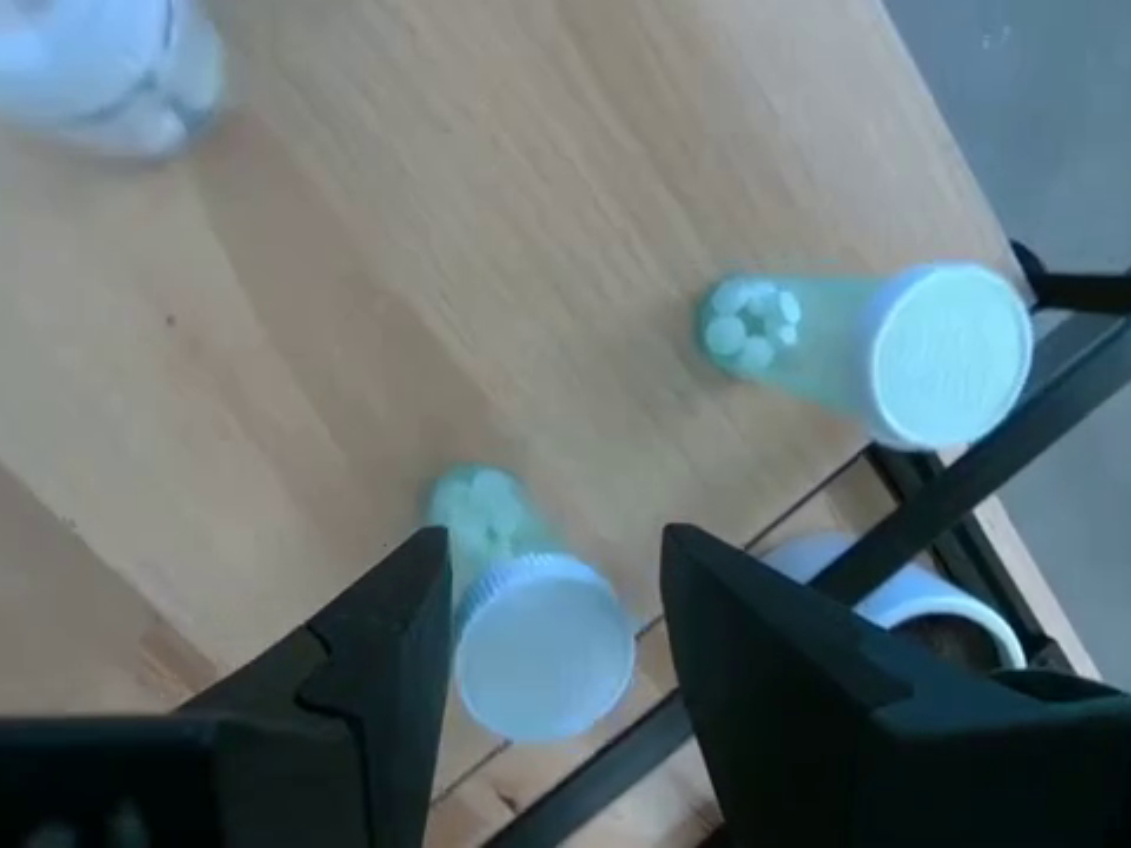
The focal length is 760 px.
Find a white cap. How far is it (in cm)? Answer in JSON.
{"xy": [943, 342], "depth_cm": 10.7}
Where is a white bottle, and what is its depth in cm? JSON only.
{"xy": [95, 69], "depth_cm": 8.8}
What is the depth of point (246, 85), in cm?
14.3
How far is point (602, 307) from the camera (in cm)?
16.4
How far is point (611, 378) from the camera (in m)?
0.17
